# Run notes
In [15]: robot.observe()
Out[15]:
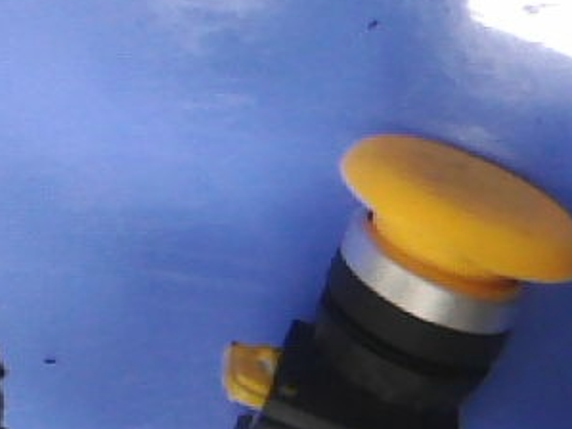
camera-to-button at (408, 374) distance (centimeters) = 13.6
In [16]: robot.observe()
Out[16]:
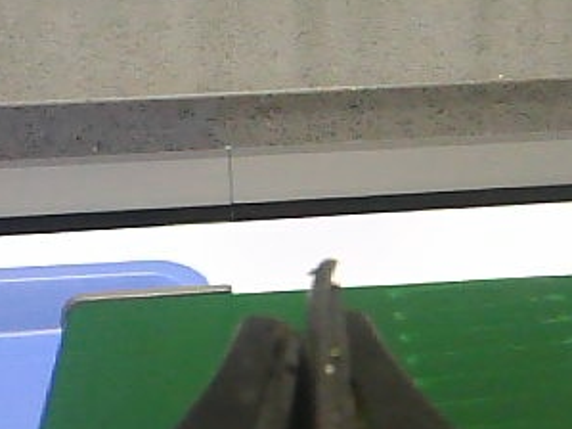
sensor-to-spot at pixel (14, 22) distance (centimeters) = 70.7
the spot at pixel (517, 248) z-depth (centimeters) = 59.4
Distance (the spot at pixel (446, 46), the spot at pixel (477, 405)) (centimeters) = 32.6
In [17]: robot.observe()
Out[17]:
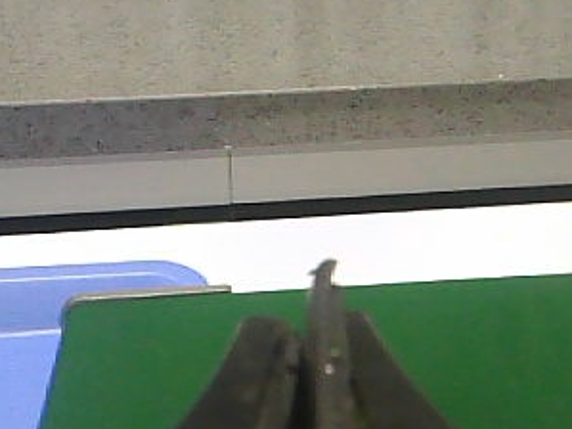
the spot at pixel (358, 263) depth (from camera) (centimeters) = 58.8
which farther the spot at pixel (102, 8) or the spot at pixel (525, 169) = spot at pixel (102, 8)
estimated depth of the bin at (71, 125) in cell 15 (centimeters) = 16.4
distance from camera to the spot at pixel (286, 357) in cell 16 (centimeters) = 10.6
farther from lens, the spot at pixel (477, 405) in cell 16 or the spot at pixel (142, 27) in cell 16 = spot at pixel (142, 27) in cell 16
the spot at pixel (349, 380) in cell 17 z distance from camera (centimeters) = 9.7
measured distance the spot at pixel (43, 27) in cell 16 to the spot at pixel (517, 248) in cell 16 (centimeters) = 37.9
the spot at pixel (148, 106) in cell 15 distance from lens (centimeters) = 16.2
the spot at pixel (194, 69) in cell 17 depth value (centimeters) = 61.8
